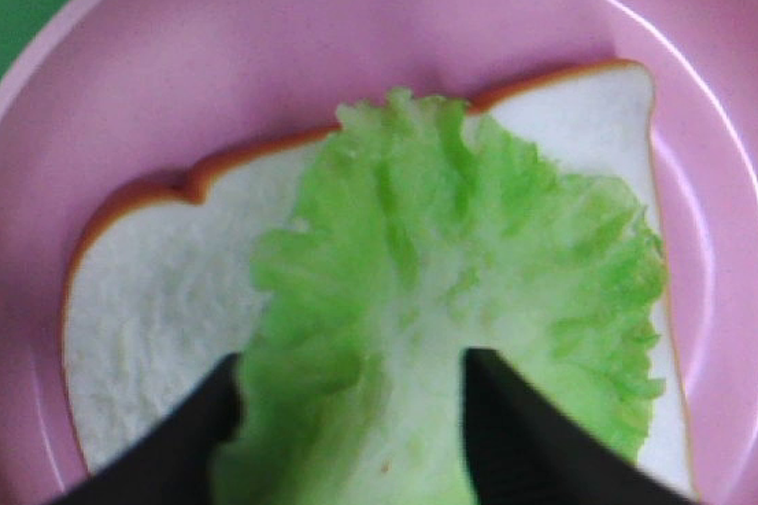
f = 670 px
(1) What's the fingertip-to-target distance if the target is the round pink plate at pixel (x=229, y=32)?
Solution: ~7.7 cm
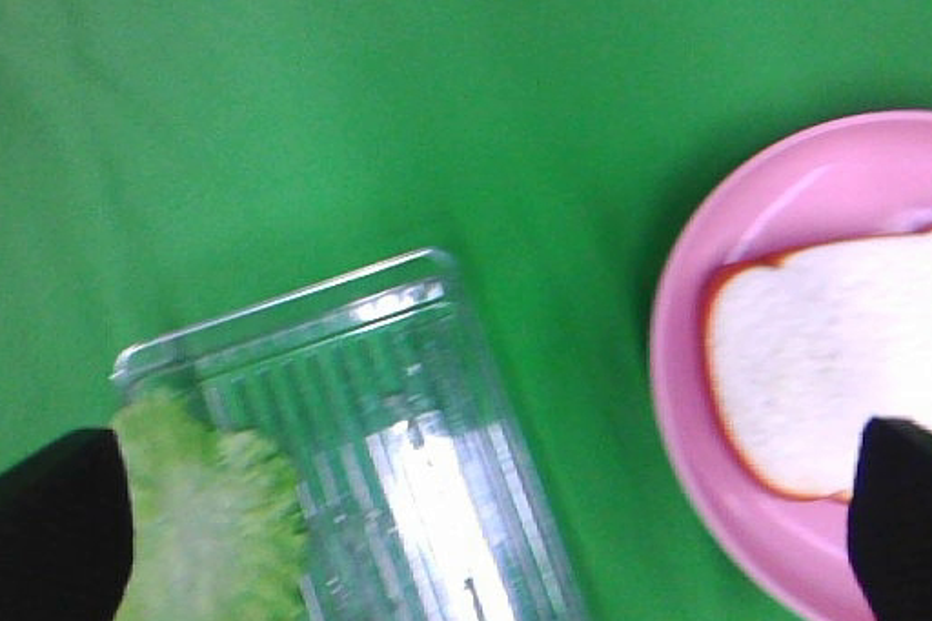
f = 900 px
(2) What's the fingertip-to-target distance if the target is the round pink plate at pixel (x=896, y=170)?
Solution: ~30.2 cm
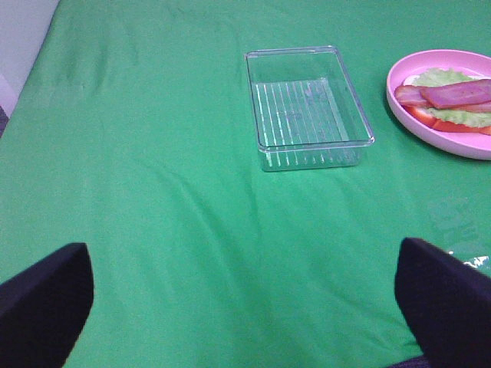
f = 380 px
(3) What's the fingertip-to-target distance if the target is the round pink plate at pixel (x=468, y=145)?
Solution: ~42.3 cm
